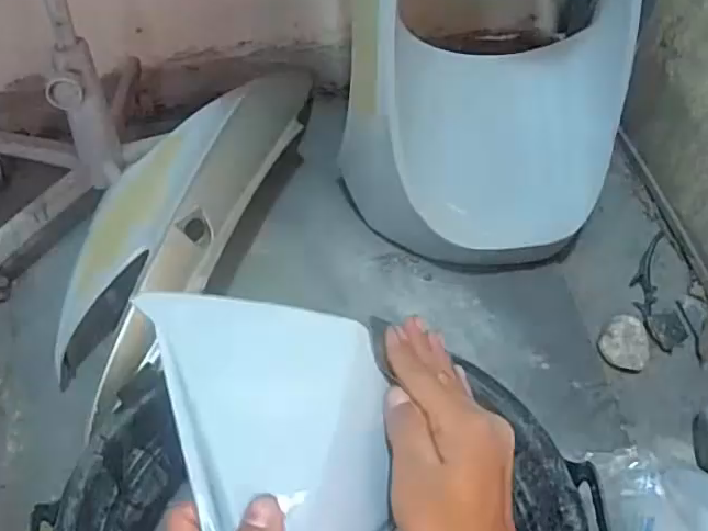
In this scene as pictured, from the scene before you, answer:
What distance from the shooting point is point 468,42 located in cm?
127.1

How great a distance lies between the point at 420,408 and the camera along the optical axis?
1.162 feet

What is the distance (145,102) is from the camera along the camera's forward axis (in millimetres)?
1134

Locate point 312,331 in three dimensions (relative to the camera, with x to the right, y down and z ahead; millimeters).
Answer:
(-24, 37, 381)

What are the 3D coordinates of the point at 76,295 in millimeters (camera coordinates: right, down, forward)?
(-343, 35, 790)

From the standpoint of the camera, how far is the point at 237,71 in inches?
47.81

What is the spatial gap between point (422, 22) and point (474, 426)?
3.367 ft

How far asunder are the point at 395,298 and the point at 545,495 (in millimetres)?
410

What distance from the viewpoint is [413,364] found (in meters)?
0.38

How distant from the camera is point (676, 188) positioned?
1.07 metres

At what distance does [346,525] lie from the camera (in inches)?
13.41

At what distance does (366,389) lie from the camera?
370mm

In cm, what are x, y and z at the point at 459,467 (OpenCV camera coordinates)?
(5.5, 10.1, 32.9)

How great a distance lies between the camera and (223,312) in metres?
0.39
